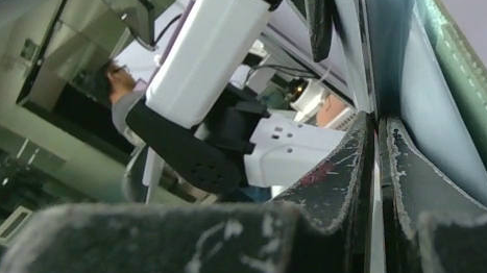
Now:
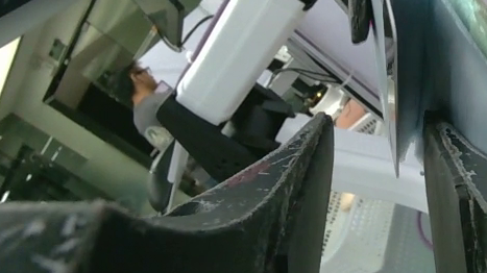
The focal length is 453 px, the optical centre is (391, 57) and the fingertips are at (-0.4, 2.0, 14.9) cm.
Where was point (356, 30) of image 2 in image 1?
[315, 48]
